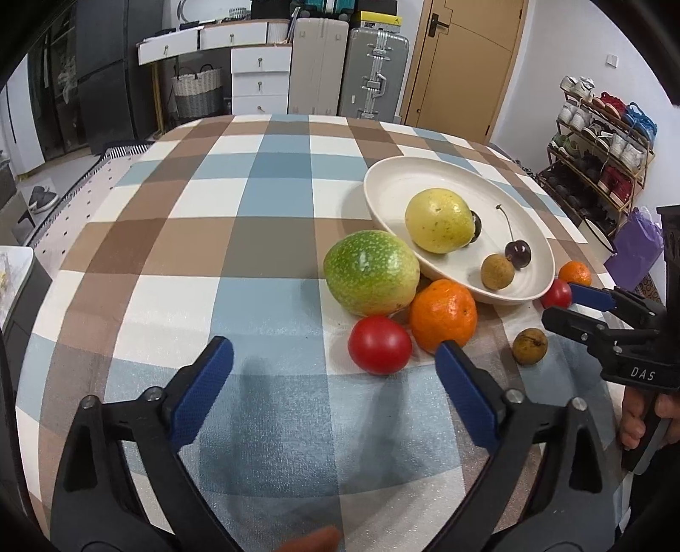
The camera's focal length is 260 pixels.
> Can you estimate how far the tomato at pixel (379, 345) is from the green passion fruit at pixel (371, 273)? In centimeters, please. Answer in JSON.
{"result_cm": 3.5}
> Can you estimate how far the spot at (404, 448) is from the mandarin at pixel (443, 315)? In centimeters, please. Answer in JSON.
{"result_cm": 7.2}
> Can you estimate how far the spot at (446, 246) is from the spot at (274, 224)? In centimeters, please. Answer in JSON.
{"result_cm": 13.2}
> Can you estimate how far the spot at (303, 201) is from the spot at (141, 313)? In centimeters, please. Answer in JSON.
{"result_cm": 16.2}
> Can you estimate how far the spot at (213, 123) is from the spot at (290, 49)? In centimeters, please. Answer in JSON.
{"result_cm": 118.1}
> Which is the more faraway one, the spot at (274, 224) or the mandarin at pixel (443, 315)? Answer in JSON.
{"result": "spot at (274, 224)"}
